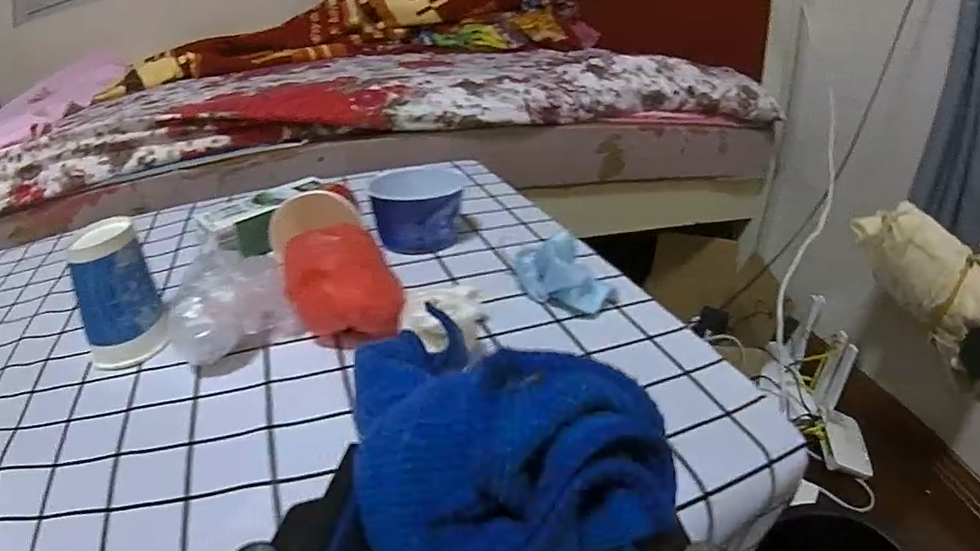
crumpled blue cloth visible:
Yes
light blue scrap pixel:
<563, 278>
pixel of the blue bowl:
<419, 218>
